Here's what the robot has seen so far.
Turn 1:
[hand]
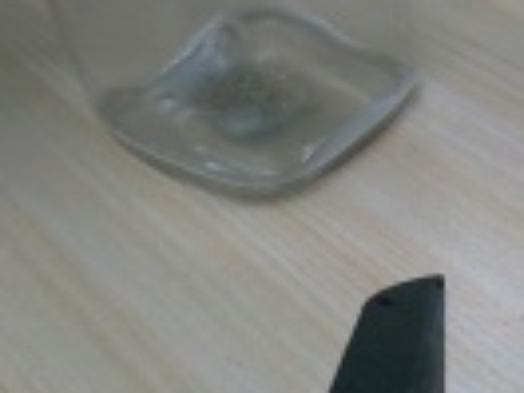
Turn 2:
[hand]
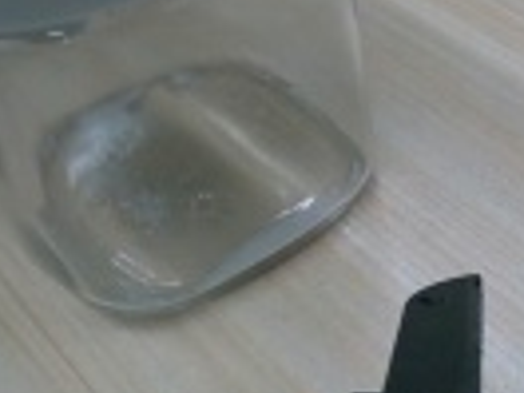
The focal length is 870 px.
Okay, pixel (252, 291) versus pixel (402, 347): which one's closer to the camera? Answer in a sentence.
Of pixel (252, 291) and pixel (402, 347), the lower depth value goes to pixel (402, 347).
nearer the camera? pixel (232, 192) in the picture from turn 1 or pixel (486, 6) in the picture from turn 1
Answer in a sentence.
Of pixel (232, 192) in the picture from turn 1 and pixel (486, 6) in the picture from turn 1, the one in front from the camera's view is pixel (232, 192) in the picture from turn 1.
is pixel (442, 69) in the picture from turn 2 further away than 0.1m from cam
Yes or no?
Yes
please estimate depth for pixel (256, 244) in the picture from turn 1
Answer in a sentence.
Along the camera's viewing axis, pixel (256, 244) in the picture from turn 1 is 0.201m out.
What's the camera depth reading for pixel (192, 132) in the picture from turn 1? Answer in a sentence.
Relative to the camera, pixel (192, 132) in the picture from turn 1 sits at a depth of 0.230m.
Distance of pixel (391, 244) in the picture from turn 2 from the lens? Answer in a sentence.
The range from the camera to pixel (391, 244) in the picture from turn 2 is 0.182m.
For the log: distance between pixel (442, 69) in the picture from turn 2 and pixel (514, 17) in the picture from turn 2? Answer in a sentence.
Measured point to point, pixel (442, 69) in the picture from turn 2 and pixel (514, 17) in the picture from turn 2 are 0.029m apart.
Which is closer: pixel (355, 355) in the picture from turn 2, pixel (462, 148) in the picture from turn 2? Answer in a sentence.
From the camera's viewpoint, the closer of pixel (355, 355) in the picture from turn 2 and pixel (462, 148) in the picture from turn 2 is pixel (355, 355) in the picture from turn 2.
